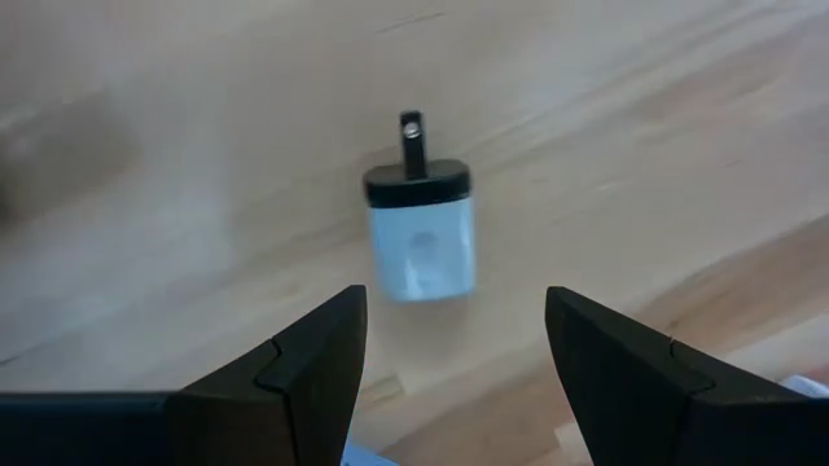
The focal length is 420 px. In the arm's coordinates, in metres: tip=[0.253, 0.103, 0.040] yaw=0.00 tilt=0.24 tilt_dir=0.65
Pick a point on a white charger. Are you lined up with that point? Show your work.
White charger: at (421, 233)
Going straight down, the gripper lands at: (447, 298)
Error right in the image ≈ -0.007 m
Error up in the image ≈ 0.019 m
Image right, in the arm's axes = (cos(yaw), sin(yaw)) = (cos(0.00), sin(0.00)) = (1.000, 0.000)
Image up, in the arm's axes = (-sin(yaw), cos(yaw)) = (0.000, 1.000)
Move = error right × image right + error up × image up = -0.007 × (1.000, 0.000) + 0.019 × (0.000, 1.000) = (-0.007, 0.019) m
New position = tip + move = (0.253, 0.103) + (-0.007, 0.019) = (0.246, 0.122) m
Length of the move = √((-0.007)² + 0.019²) = 0.02025 m
Lined up (within 0.02 m)? 0.02025 ≥ 0.02, so no
